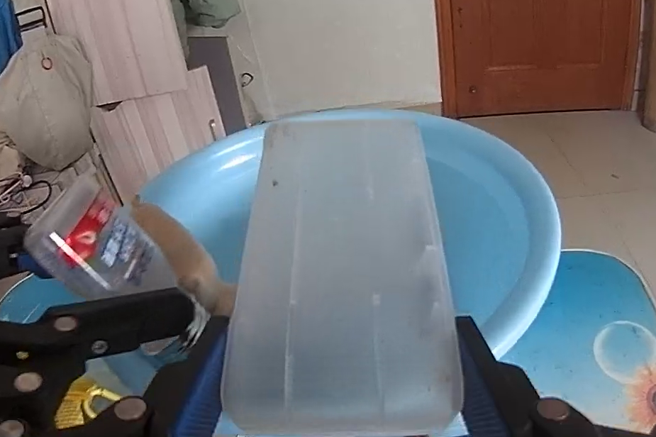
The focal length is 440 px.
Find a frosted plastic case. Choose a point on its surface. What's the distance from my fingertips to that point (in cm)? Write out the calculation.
Where the fingertips would meet: at (344, 329), depth ≈ 12.9 cm
Frosted plastic case: at (340, 333), depth ≈ 11.0 cm
Ahead = object depth − fingertip depth = 11.0 − 12.9 = -1.9 cm
Right of the fingertips ≈ -0.1 cm
Down from the fingertips ≈ -0.4 cm
Distance = √(ahead² + right² + down²) = √((-1.9)² + (-0.1)² + (-0.4)²) = 1.9 cm
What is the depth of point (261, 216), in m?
0.14
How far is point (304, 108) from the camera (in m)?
1.69
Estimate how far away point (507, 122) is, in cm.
162.5
